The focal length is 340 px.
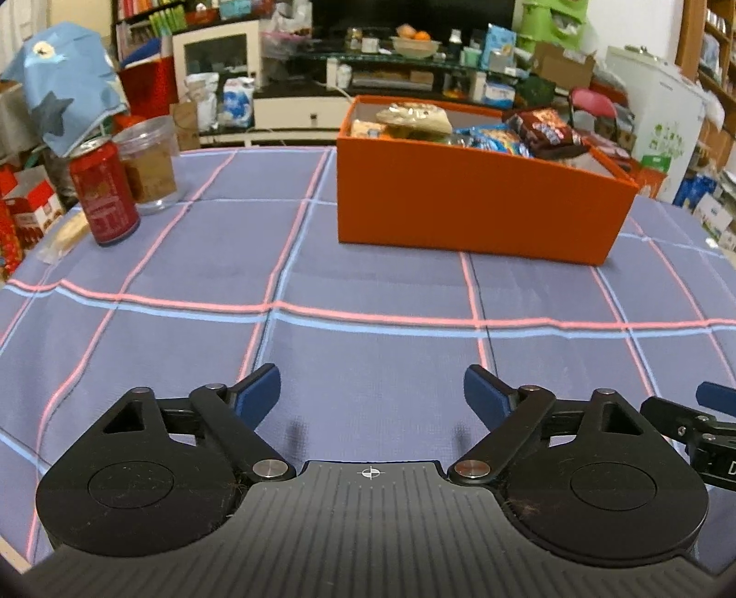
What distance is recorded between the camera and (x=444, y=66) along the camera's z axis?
127.8 centimetres

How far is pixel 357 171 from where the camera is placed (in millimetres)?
261

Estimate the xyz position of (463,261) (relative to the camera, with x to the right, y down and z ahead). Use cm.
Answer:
(8.0, -2.5, 30.4)

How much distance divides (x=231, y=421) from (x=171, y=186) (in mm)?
375

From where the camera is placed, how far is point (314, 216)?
34.4 centimetres

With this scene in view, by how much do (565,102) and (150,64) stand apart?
1.946 metres

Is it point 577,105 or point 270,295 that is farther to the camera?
point 577,105

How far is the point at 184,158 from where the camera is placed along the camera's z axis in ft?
1.530

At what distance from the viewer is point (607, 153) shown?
3.588 feet

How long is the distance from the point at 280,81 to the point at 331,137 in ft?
1.402

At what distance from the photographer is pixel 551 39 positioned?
1282 mm

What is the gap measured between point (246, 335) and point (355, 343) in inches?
3.06

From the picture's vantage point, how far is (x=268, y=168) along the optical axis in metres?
0.428

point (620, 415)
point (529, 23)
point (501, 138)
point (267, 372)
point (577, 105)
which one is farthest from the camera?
point (529, 23)

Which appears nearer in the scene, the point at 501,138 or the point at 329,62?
the point at 501,138

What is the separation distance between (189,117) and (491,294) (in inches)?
62.46

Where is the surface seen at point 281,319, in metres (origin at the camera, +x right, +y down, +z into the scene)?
(-0.068, 0.022, 0.243)

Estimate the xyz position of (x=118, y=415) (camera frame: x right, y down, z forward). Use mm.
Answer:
(-71, 35, 70)

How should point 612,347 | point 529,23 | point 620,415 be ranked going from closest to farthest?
point 620,415
point 612,347
point 529,23

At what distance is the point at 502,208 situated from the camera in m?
0.276

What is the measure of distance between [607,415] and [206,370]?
8.70 inches

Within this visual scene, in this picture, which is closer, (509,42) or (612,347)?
(612,347)

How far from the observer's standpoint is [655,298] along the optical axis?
286mm
